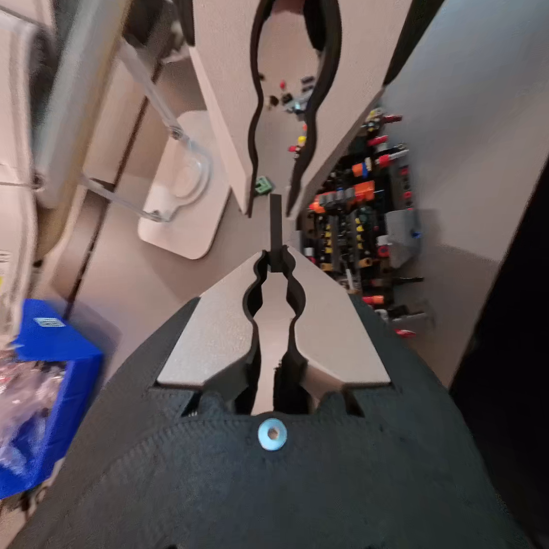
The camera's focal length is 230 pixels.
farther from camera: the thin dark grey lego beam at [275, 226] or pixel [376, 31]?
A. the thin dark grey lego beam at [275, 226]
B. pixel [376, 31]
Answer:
A
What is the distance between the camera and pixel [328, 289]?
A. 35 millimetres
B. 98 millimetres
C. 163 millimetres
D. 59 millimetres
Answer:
B
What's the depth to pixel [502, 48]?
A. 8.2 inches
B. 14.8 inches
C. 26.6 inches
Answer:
A
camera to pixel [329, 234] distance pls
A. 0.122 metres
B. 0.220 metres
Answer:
B
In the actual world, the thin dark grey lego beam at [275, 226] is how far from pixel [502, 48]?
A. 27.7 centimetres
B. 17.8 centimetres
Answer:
A
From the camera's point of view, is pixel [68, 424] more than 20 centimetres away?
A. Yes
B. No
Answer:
A
